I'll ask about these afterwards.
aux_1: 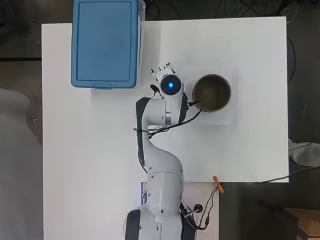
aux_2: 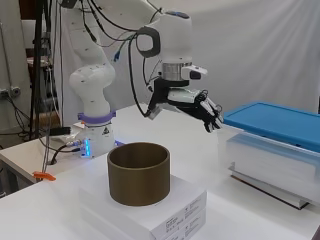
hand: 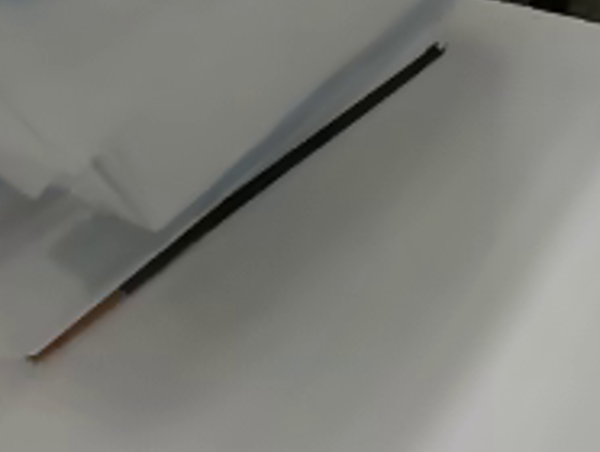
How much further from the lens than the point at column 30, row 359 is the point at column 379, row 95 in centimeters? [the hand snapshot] 10.6
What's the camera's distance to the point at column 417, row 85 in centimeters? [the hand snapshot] 50.1
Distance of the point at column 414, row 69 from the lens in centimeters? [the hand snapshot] 50.5
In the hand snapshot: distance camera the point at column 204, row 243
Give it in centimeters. 42.5
